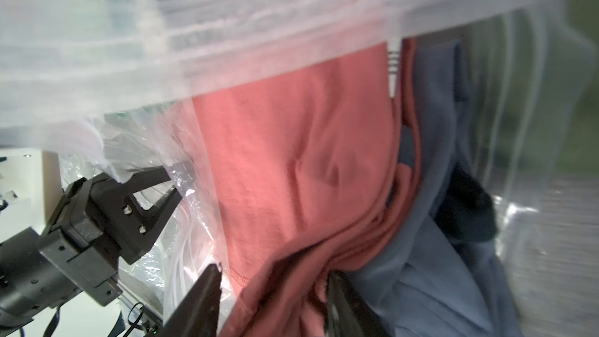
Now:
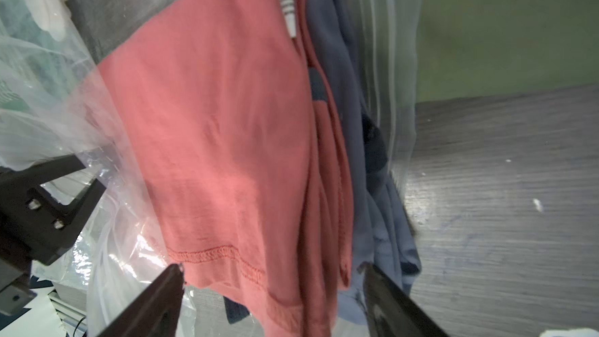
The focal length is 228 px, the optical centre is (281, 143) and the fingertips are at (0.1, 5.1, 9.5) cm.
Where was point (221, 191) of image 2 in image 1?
[293, 225]
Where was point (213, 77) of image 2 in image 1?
[302, 120]
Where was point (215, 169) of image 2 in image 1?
[290, 203]
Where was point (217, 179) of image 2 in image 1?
[291, 213]
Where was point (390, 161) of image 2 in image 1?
[499, 232]
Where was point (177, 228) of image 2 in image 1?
[244, 252]
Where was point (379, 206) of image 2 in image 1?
[479, 283]
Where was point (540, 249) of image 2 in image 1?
out of view
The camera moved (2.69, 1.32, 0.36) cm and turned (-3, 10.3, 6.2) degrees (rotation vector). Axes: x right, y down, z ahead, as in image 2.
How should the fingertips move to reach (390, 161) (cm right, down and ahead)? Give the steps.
Match in image 1: (499, 232)
Lens distortion: small
Corrected for the turn = (499, 232) rotated by (3, -10.3, -6.2) degrees = (435, 189)
Parallax in x = 435 - 390 = 45 px
Pixels from centre = 435 - 281 = 154 px
Depth = (focal length · move right - pixels from centre · move ahead) / parallax = (228 · 2.69 - 154 · 0.36) / 45 = (613.32 - 55.44) / 45 = 557.88 / 45 = 12.4 cm
Right of the camera = (x - centre x) · depth / focal length = (390 - 281) · 12.4 / 228 = 5.9 cm
Down from the camera = (y - centre y) · depth / focal length = (161 - 143) · 12.4 / 228 = 1.0 cm
From the fingertips = (right, down, depth) - fingertips = (5.9, 1.0, 12.4) - (0.1, 5.1, 9.5) = (5.8, -4.1, 2.9) cm
Between the fingers? no
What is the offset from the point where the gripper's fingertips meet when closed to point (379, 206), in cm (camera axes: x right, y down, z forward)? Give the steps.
Match in image 1: (479, 283)
Lens distortion: small
Corrected for the turn = (479, 283) rotated by (3, -10.3, -6.2) degrees = (423, 234)
Parallax in x = 423 - 379 = 44 px
Pixels from centre = 423 - 281 = 142 px
Depth = (focal length · move right - pixels from centre · move ahead) / parallax = (228 · 2.69 - 142 · 0.36) / 44 = (613.32 - 51.12) / 44 = 562.2 / 44 = 12.8 cm
Right of the camera ≈ 5.5 cm
Down from the camera ≈ 3.3 cm
From the fingertips = (right, down, depth) - fingertips = (5.5, 3.3, 12.8) - (0.1, 5.1, 9.5) = (5.4, -1.8, 3.3) cm
Between the fingers? no
